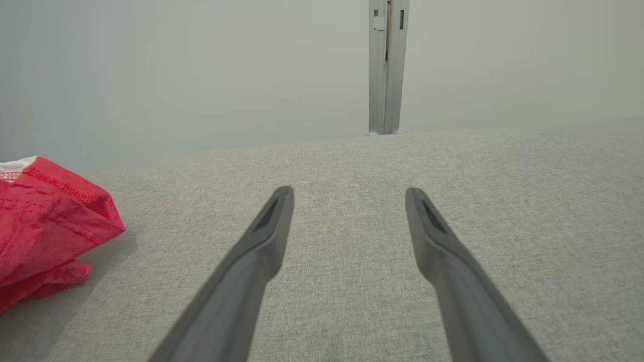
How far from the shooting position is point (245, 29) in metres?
0.562

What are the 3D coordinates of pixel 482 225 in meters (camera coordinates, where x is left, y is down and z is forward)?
(-0.125, 0.035, 0.208)

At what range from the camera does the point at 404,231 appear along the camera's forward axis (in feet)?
0.695

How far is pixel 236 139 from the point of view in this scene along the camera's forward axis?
0.693m

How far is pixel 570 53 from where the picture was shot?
0.593m

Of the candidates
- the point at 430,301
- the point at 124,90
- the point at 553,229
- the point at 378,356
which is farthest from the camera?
the point at 124,90

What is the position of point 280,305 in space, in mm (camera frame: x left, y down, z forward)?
(26, 78, 173)

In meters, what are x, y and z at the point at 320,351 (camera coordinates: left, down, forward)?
(0.001, 0.092, 0.149)

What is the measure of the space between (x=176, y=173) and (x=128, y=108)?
1.451 ft

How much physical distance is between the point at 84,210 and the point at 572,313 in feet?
1.036

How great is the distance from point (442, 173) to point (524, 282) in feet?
0.427

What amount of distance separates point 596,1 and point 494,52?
9.29 inches

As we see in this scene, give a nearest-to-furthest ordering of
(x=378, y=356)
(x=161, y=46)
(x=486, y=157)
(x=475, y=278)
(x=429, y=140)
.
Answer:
(x=475, y=278) < (x=378, y=356) < (x=486, y=157) < (x=429, y=140) < (x=161, y=46)

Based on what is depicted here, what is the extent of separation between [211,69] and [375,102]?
0.368 meters

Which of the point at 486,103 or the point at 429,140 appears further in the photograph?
the point at 486,103

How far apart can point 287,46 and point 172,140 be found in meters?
0.361

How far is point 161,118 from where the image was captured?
657 mm

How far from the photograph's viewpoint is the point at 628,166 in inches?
10.17

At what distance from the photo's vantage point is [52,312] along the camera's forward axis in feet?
0.610

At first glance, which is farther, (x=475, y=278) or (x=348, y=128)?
(x=348, y=128)

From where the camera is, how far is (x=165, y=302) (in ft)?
0.601

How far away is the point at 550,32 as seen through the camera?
56.7 cm
